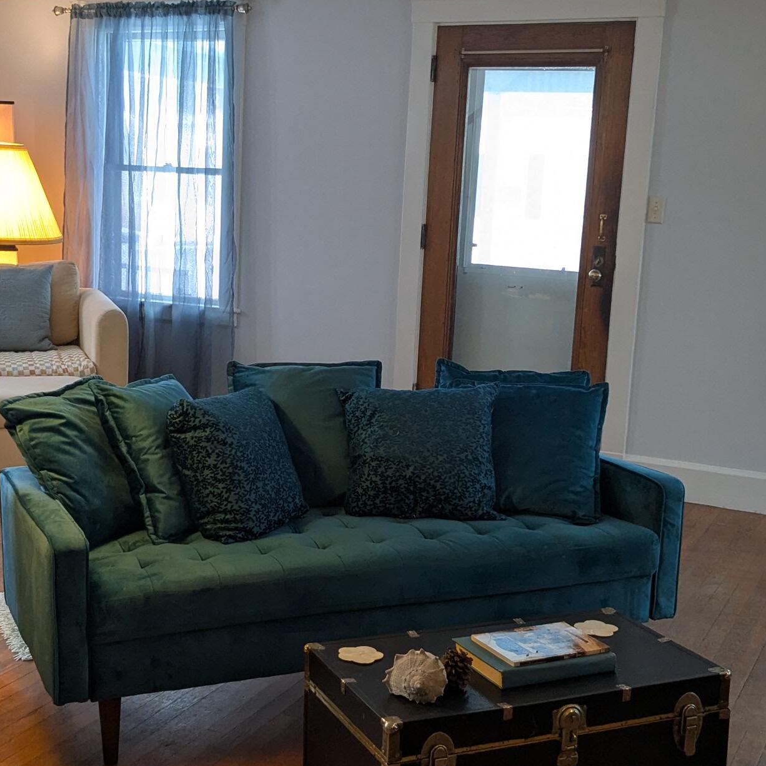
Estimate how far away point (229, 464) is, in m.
3.055
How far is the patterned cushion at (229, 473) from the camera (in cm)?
313.0
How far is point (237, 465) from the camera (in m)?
3.055
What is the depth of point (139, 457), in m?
3.005
